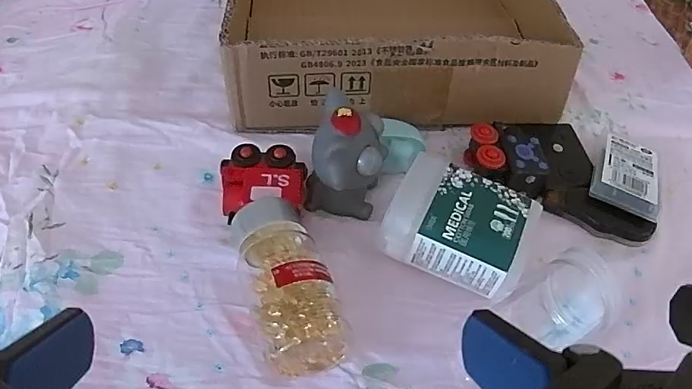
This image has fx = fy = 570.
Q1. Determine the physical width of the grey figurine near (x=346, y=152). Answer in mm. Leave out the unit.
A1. 41

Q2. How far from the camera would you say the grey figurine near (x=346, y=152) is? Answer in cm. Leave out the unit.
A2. 30.5

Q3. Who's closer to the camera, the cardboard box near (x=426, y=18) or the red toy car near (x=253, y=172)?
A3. red toy car

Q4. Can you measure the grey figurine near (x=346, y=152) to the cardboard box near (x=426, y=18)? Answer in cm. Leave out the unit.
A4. 23.7

